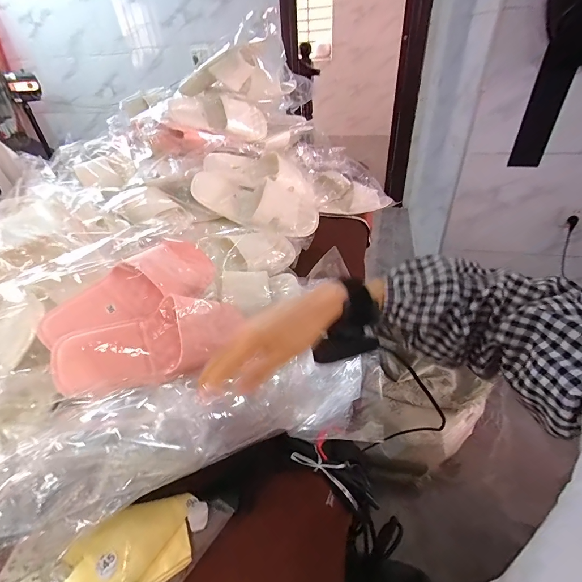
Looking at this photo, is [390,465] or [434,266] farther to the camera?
[390,465]

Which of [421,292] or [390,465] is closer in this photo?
[421,292]

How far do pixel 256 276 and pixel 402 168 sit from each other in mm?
2414

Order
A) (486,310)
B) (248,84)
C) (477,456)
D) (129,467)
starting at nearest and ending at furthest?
(129,467) < (486,310) < (248,84) < (477,456)

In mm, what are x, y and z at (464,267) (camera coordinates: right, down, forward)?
(183, -25, 335)

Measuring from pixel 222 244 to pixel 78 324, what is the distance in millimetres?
272

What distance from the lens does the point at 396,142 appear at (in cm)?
239.1

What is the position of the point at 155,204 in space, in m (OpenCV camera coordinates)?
(-0.254, -0.163, 0.599)

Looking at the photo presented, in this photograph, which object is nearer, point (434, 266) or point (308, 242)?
point (434, 266)

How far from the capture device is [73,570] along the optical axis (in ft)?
0.897

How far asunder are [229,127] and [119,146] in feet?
0.801

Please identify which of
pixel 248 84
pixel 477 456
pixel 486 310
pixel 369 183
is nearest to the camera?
pixel 486 310

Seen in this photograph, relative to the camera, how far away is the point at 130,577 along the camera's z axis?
0.906 feet

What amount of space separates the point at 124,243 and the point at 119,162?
37.5cm

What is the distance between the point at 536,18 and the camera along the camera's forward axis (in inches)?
33.05

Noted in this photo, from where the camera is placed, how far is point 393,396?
3.330 feet

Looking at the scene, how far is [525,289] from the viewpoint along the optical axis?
0.303 metres

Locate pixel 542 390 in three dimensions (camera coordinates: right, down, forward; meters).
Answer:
(0.198, 0.078, 0.251)

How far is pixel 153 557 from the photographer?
289mm

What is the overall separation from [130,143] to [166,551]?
78.6 cm

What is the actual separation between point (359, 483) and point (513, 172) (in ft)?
4.568

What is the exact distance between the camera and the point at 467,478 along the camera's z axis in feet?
3.445

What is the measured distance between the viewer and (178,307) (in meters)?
0.401
